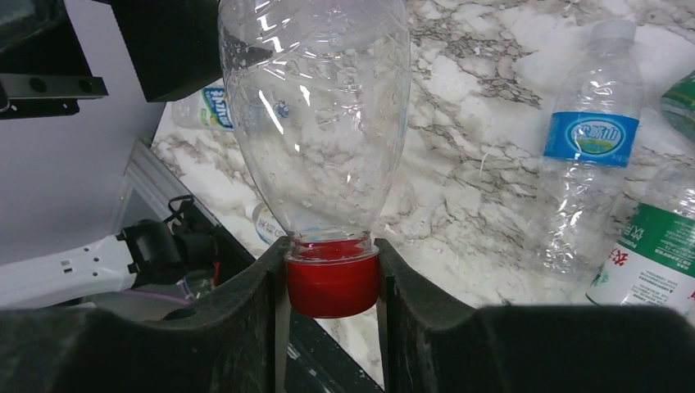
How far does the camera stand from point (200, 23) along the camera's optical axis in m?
0.156

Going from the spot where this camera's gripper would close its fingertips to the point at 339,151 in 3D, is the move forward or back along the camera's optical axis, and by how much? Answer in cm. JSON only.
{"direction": "back", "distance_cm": 2.8}

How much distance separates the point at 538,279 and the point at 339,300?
0.318 m

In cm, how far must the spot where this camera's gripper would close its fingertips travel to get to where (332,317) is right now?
4.1

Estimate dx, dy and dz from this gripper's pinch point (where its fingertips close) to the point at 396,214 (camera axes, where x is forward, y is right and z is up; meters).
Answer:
(0.285, 0.063, -0.001)

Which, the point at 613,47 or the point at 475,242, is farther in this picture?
the point at 475,242

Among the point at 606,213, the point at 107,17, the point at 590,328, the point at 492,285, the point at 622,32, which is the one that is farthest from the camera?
the point at 107,17

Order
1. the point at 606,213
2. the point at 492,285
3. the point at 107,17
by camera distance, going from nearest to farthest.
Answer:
the point at 606,213, the point at 492,285, the point at 107,17

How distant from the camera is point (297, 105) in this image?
118 mm

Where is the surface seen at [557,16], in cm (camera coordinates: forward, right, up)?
(34.1, 20.2, 17.7)

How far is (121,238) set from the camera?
18.11 inches

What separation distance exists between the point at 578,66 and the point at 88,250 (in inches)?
22.09

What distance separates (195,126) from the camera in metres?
0.529

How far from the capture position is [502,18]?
0.366m

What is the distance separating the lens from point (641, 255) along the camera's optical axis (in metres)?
0.270

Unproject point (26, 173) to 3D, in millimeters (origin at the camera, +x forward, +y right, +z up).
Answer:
(595, -548, 44)

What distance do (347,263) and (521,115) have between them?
0.321 metres

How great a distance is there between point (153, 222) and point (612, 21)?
579mm

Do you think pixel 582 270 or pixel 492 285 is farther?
pixel 492 285

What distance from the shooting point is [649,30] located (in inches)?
12.11

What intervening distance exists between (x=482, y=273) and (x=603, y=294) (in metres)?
0.117

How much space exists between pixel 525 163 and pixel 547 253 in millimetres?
93

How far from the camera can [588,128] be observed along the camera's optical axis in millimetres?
283

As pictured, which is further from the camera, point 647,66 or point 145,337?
point 647,66

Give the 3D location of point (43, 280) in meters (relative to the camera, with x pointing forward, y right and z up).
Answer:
(0.380, -0.333, -0.088)

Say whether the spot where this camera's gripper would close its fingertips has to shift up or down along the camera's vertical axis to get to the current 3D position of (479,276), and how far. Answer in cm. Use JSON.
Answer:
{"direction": "down", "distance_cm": 6.6}

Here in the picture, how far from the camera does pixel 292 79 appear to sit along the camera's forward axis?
0.118 m
